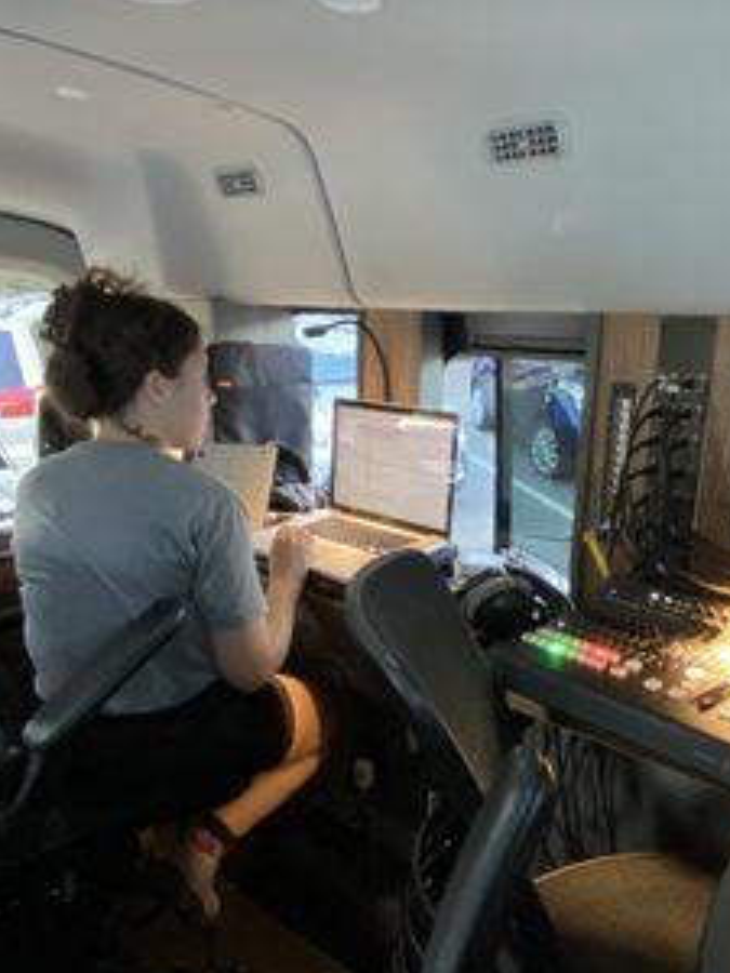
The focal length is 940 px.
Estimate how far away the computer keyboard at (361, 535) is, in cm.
239.5
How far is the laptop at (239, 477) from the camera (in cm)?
261.7
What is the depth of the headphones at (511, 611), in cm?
174.4
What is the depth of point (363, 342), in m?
2.599
